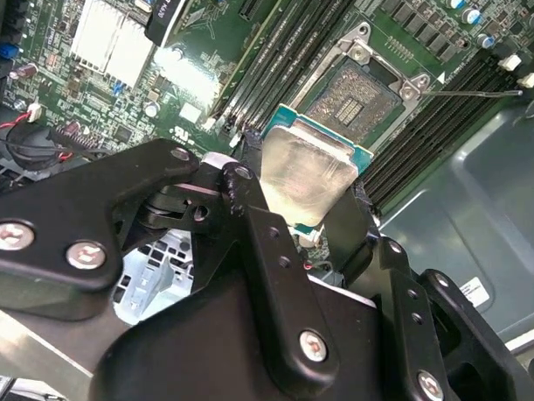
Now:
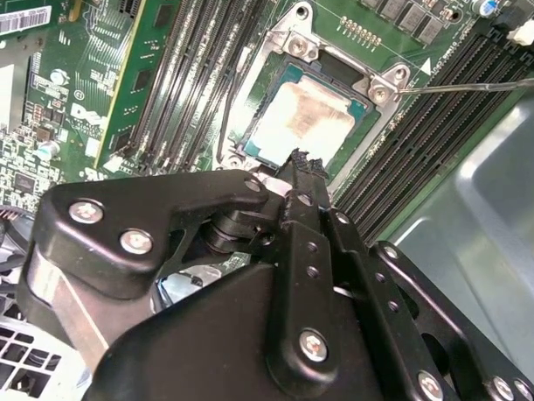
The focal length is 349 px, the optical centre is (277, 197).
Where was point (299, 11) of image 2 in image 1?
[361, 29]
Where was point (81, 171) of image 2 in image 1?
[171, 128]
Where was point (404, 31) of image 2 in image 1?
[430, 51]
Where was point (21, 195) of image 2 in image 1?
[117, 143]
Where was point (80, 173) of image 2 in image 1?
[170, 130]
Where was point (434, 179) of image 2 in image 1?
[436, 161]
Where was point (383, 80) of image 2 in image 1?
[411, 83]
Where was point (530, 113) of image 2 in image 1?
[508, 118]
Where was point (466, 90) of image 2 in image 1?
[468, 95]
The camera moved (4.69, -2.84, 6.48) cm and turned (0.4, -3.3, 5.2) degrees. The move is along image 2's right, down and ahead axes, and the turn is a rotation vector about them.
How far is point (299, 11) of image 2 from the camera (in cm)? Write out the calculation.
Same point in image 1: (361, 29)
Lens distortion: small
With the camera's turn undone = (361, 29) rotated by (-0.4, 3.3, -5.2) degrees = (366, 22)
Shift in x = 366 - 299 = 67 px
Pixels from centre = 366 - 277 = 89 px
Depth = (focal length * move right - pixels from centre * move ahead) / shift = (349 * 4.69 - 89 * 6.48) / 67 = (1636.81 - 576.72) / 67 = 1060.09 / 67 = 15.8 cm
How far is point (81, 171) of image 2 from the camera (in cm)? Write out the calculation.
Same point in image 1: (171, 128)
Lens distortion: small
With the camera's turn undone = (171, 128) rotated by (-0.4, 3.3, -5.2) degrees = (187, 140)
Shift in x = 187 - 81 = 106 px
Pixels from centre = 187 - 277 = -90 px
Depth = (focal length * move right - pixels from centre * move ahead) / shift = (349 * 4.69 - (-90) * 6.48) / 106 = (1636.81 - (-583.2)) / 106 = 2220.01 / 106 = 20.9 cm
